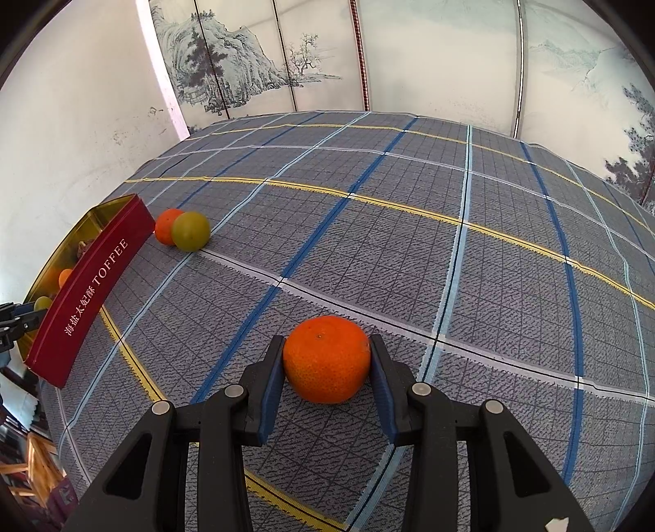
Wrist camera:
> Would turning the camera right reduce the error in centring the orange fruit at [166, 225]?
No
> If the image were spun a whole turn in its own plane, would the green fruit at [190, 231] lie to the right or left of the orange tangerine at [326, 359]?
Left
> In a swap of the green fruit at [190, 231] and the orange tangerine at [326, 359], is the green fruit at [190, 231]'s trip across the image toward the right or left?
Right
> Which of the orange tangerine at [326, 359] or the orange fruit at [166, 225] sits with a smaller gap to the image's upper border?
The orange fruit
> Is there more horizontal room between the orange fruit at [166, 225] and the right edge of the photo than between it and the left edge?
Yes
> If the photo is revealed on screen with an upward wipe, which of the orange tangerine at [326, 359] or the green fruit at [190, 231] shows up first?
The orange tangerine
